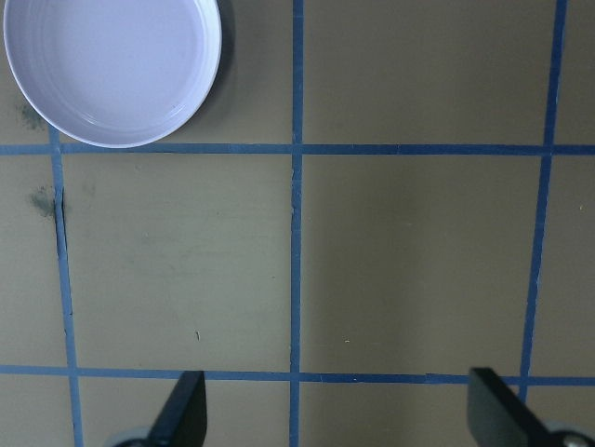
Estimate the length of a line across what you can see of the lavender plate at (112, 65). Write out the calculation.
True size ~ 18.4 cm
Opposite edges: (13, 74), (216, 74)
Size in the image = 216 - 13 = 203 px
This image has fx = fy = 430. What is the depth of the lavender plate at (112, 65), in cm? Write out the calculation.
Distance from the camera = focal length * true size / size in the image = 430 * 18.4 / 203 = 39.0 cm
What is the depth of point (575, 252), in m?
0.424
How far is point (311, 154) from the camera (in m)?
0.417
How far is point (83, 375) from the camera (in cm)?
46.3
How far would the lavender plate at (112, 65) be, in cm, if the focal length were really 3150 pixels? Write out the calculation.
Distance from the camera = focal length * true size / size in the image = 3150 * 18.4 / 203 = 285.5 cm
